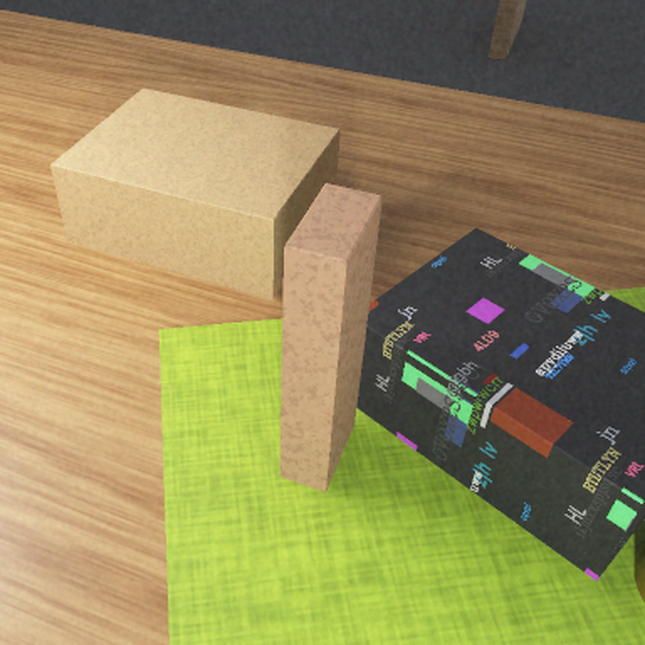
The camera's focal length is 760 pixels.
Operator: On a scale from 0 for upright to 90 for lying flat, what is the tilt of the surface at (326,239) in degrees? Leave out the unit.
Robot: 90
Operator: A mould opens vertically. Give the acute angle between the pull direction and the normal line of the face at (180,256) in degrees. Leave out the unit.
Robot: 90
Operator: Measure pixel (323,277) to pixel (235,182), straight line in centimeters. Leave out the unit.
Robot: 22.0
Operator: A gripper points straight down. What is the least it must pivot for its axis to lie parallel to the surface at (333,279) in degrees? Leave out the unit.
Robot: 0
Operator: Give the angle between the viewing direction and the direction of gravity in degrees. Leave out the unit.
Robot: 47
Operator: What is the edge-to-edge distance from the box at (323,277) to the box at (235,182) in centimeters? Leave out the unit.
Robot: 10.4
